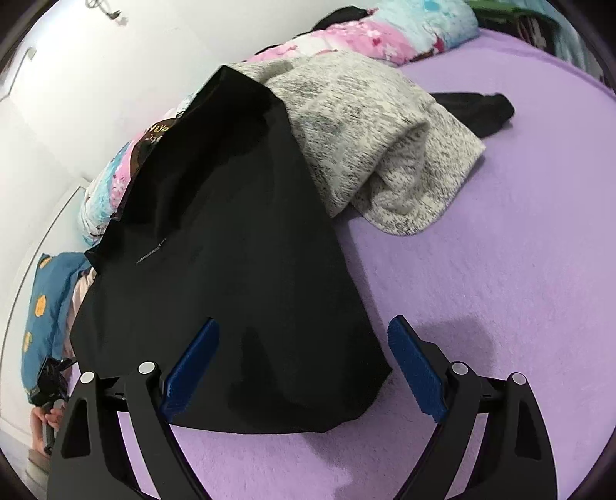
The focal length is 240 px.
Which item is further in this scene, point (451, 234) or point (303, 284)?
point (451, 234)

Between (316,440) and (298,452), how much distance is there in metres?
0.02

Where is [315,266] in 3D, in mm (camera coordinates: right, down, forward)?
(7, 5, 149)

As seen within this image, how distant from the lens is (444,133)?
20.6 centimetres

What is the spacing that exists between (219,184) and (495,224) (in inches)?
10.59

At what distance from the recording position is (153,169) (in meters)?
0.20

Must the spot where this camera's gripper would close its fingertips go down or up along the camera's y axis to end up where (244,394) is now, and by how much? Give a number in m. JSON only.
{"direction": "down", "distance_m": 0.053}

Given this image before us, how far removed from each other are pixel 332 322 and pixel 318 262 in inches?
1.54

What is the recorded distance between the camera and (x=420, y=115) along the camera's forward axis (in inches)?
5.65

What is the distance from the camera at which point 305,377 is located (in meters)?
0.13

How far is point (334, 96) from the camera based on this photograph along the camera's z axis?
0.18 meters

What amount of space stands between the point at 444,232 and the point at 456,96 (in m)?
0.26

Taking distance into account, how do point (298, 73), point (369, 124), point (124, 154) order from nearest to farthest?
point (369, 124) < point (298, 73) < point (124, 154)

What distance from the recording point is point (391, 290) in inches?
7.22

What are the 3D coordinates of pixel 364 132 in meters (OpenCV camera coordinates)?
(0.047, -0.099, 0.164)

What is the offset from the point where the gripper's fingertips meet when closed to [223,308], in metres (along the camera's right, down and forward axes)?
(-0.060, 0.001, 0.034)

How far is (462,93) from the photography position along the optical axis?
0.805 feet

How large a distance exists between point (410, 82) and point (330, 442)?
0.39 m

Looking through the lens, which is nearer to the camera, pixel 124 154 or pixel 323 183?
pixel 323 183

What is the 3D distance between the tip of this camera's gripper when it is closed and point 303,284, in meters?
0.03

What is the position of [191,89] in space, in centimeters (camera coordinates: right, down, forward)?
(-50.0, -75.1, 76.8)

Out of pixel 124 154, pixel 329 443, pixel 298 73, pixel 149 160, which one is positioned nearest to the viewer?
pixel 329 443

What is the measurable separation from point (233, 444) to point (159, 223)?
274mm

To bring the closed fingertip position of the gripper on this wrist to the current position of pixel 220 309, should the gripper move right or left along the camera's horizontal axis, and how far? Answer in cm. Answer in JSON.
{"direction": "left", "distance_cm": 6.3}

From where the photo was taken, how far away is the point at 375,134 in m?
0.16

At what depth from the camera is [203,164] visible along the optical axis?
221 millimetres

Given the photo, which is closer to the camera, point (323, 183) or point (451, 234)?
point (451, 234)
